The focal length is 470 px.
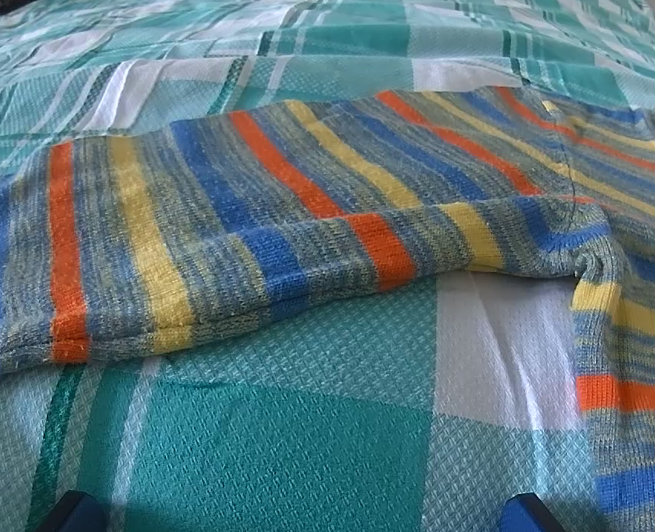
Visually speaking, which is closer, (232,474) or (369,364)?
(232,474)

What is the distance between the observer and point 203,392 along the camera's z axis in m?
0.102

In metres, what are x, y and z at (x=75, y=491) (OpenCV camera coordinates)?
(-0.052, 0.044, 0.078)

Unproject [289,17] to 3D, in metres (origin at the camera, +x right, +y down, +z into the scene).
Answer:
(-0.030, -0.224, 0.378)

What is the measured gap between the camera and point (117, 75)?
9.06 inches

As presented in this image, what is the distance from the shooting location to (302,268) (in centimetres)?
12.0

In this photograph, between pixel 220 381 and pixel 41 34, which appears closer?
pixel 220 381

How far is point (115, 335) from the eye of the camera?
10.9 cm

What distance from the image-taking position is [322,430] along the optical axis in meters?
0.097

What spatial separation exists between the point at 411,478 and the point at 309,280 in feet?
0.178

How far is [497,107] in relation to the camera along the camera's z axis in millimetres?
239

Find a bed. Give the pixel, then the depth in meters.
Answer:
[277, 438], 0.095 meters

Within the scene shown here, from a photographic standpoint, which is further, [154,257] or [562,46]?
[562,46]

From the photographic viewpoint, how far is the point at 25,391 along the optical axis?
0.098 metres

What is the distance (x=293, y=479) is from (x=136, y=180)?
0.407 ft

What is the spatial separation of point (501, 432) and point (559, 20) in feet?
2.856

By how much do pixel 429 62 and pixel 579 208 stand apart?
0.573 feet

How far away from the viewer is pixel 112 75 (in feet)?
0.757
